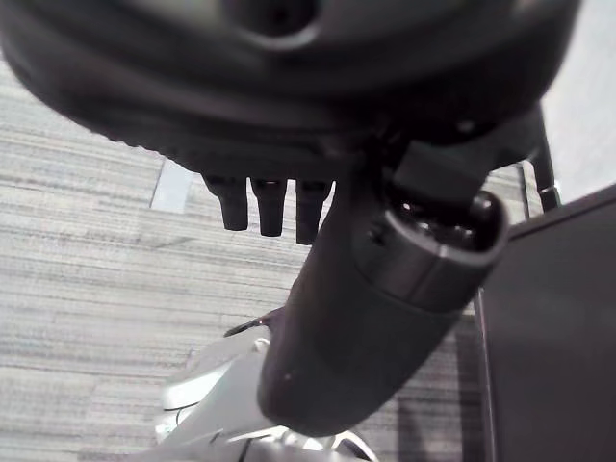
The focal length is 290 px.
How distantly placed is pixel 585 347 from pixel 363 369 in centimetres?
37.2

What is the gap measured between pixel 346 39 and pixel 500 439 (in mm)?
530

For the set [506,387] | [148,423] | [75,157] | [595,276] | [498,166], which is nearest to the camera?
[498,166]

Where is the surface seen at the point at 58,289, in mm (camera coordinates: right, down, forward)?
(-469, 91, 541)

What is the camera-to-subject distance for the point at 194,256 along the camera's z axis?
656 mm

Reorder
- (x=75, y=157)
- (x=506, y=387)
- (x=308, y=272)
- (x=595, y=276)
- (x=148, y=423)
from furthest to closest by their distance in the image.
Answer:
1. (x=75, y=157)
2. (x=148, y=423)
3. (x=506, y=387)
4. (x=595, y=276)
5. (x=308, y=272)

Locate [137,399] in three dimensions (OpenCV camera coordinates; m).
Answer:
(-0.296, 0.275, 0.499)

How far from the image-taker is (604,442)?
0.270m

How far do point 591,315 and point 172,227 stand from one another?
0.720 metres

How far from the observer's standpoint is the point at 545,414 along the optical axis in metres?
0.335

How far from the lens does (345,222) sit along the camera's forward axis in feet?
0.202

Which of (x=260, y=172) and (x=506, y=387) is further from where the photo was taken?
(x=506, y=387)

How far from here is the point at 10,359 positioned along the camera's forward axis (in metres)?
0.474

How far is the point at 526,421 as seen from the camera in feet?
1.173

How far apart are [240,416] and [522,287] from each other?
0.406m

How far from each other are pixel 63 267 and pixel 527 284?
2.591 ft

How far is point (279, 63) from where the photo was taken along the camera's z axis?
0.134 ft

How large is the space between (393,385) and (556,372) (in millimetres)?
384

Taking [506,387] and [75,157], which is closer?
[506,387]

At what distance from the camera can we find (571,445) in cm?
30.1

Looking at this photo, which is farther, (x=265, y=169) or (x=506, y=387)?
(x=506, y=387)

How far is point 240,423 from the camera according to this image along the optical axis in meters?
0.131

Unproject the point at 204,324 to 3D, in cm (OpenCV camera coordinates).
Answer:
(-22.0, 17.8, 61.0)
